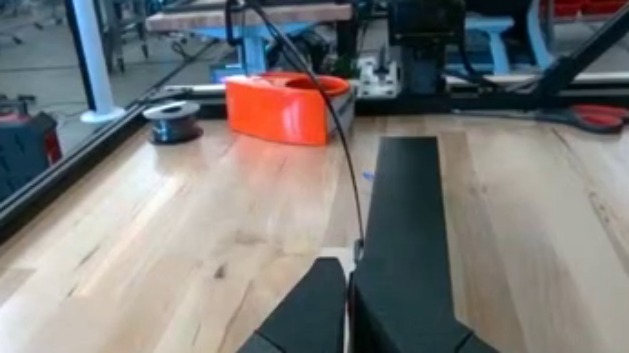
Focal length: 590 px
What's the camera depth reading for pixel (53,190) (metres)?
0.577 m.

In the actual world, pixel (580,279) is how far from pixel (326,310) (metres)?
0.364 m.

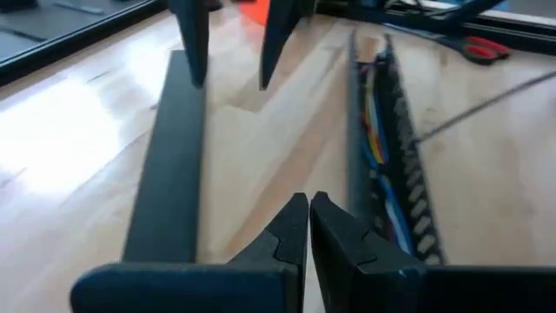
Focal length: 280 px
What's the camera depth reading for pixel (61,84) (metres)?
0.357 m.

In the actual world, pixel (43,48) is how far from pixel (506,85) (metres)?
0.632 m.

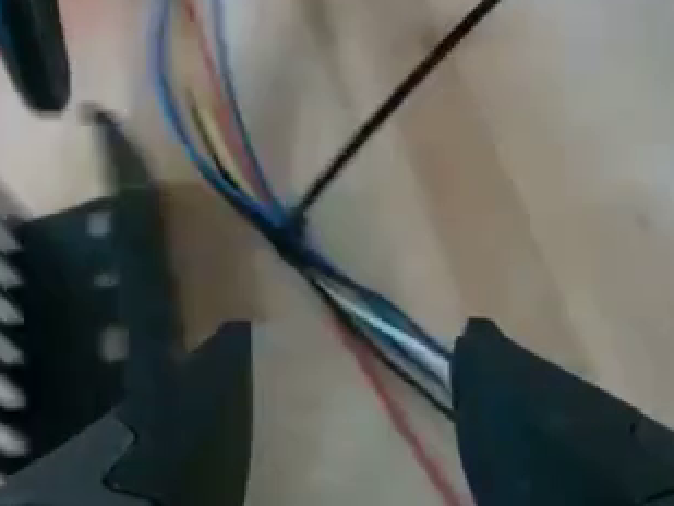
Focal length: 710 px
What's the camera depth reading for pixel (579,197) (metres)?
0.229 m.

In the actual world, pixel (380,81) is how far from pixel (230,474) (metres)?
0.213 m.

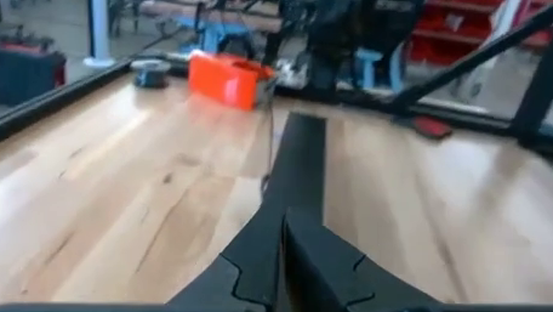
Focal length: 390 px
What's the camera depth reading for pixel (69,299) (metres)?
0.258 m.

In the actual world, pixel (380,193) is how far from pixel (134,240) (metres)?
0.281 m.

